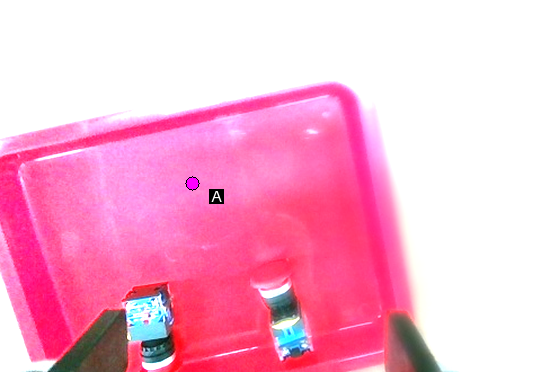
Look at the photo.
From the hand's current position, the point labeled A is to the left.
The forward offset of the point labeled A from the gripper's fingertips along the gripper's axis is 21.7 centimeters.
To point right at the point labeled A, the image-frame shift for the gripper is up.
